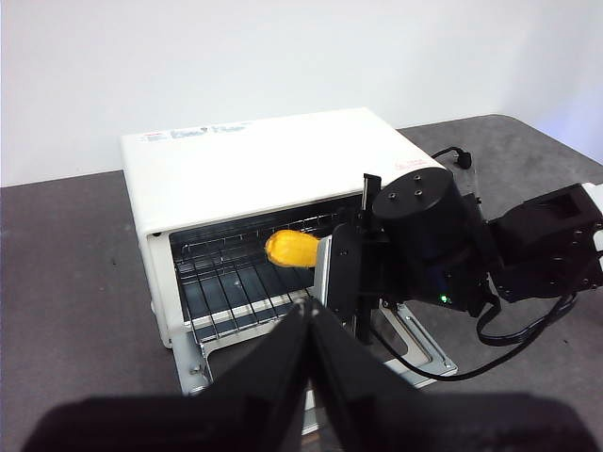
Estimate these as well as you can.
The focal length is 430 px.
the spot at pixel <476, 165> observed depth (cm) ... 93.3
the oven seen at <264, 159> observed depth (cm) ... 50.4
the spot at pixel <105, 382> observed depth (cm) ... 48.9
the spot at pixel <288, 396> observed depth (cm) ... 8.7
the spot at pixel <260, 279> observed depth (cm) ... 55.0
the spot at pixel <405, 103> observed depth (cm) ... 102.5
